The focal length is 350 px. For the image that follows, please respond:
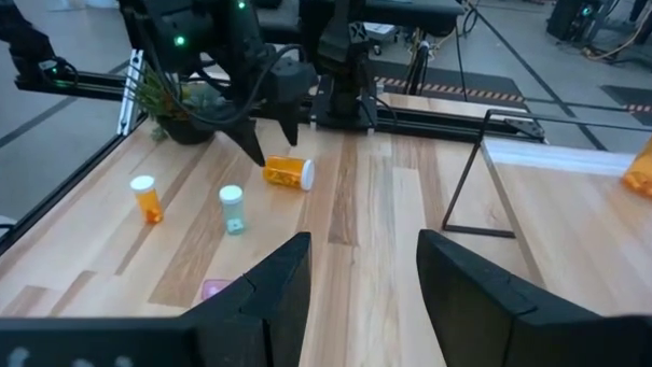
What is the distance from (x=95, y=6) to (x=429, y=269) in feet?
15.17

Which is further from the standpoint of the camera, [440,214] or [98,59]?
[98,59]

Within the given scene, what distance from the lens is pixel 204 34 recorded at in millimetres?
382

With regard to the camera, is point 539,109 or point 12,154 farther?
point 539,109

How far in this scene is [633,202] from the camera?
12.26 inches

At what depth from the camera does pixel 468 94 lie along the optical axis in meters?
2.81

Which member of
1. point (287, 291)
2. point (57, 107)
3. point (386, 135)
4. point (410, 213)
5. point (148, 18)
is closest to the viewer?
point (287, 291)

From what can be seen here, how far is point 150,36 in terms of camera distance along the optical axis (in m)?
0.37

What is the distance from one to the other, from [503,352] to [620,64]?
4793 mm

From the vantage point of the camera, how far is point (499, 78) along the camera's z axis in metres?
3.12

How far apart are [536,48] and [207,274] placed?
4.47 meters

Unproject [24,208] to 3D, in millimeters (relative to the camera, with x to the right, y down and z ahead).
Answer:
(-388, 32, 452)

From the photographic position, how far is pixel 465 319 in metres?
0.07

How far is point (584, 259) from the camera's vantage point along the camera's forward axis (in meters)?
0.26

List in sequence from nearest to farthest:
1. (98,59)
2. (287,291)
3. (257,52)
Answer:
(287,291) < (257,52) < (98,59)

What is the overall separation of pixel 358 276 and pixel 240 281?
35.3cm

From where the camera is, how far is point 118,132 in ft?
1.97

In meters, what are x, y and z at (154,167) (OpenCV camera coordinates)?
(-0.263, -0.025, 0.538)

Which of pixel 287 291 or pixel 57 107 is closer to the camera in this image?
pixel 287 291

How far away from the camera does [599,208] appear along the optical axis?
30.3cm

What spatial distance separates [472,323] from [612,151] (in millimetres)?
2915

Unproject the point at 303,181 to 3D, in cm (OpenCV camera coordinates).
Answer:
(-3.2, -0.3, 50.7)

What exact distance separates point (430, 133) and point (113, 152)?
21.59 inches
